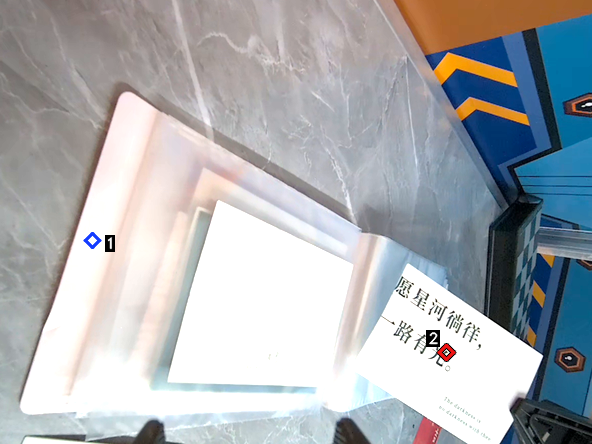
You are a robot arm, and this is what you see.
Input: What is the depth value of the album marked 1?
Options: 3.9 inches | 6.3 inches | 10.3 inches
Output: 6.3 inches
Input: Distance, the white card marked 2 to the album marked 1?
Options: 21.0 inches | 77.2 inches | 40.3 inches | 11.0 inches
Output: 11.0 inches
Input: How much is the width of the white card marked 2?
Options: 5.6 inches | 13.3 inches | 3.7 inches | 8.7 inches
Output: 3.7 inches
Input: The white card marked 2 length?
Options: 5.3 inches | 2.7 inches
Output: 5.3 inches
